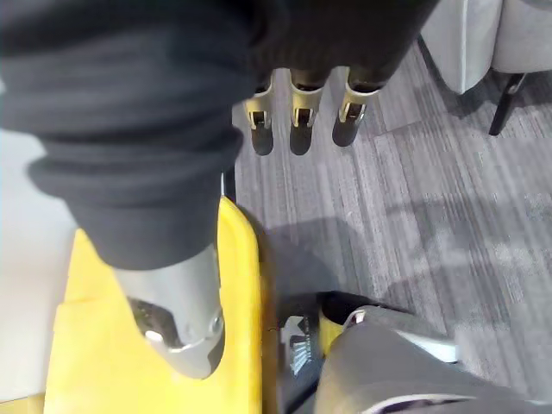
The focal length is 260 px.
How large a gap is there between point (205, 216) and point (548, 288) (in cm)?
62.8

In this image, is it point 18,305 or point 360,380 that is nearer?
point 360,380

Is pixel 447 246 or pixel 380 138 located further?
pixel 380 138

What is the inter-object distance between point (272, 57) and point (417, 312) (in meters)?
0.581

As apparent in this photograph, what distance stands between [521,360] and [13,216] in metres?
0.810

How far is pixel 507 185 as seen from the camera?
50.2cm

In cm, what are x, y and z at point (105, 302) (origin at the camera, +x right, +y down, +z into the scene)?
(-18.5, 9.8, 29.6)

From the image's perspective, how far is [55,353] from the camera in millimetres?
303

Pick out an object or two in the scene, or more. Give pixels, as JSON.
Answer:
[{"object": "lid", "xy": [103, 344]}]

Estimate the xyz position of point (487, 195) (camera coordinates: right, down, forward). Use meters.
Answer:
(0.432, -0.041, 0.513)

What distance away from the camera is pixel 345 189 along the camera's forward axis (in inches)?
25.89

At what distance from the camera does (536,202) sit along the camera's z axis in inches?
18.65

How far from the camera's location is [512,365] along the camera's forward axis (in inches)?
16.77

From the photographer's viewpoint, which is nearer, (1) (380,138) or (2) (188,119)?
(2) (188,119)

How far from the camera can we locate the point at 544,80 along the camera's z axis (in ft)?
1.691

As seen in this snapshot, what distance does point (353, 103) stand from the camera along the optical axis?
0.132 meters

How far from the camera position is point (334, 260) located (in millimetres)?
619
